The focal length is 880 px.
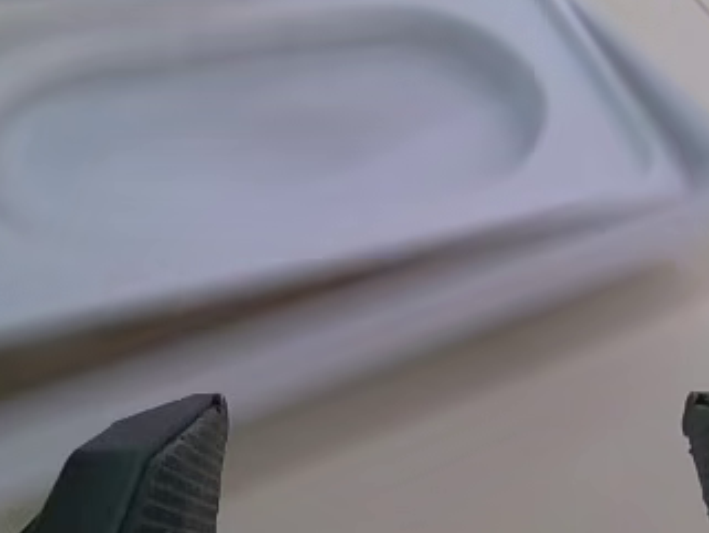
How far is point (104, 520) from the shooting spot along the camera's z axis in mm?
67

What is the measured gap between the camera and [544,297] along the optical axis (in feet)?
0.656

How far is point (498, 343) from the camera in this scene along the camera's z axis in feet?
0.625

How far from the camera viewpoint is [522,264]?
0.661 feet

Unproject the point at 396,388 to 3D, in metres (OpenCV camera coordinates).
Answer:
(0.009, 0.025, 0.179)

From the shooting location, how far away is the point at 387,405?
0.177 meters

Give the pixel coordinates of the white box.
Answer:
(347, 348)

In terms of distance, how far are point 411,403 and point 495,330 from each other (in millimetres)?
28

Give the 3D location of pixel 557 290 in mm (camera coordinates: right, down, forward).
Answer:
(47, 6, 202)

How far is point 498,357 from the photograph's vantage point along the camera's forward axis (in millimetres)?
189

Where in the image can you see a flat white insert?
(263,122)

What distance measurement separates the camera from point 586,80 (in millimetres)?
239

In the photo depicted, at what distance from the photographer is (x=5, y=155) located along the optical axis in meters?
0.181
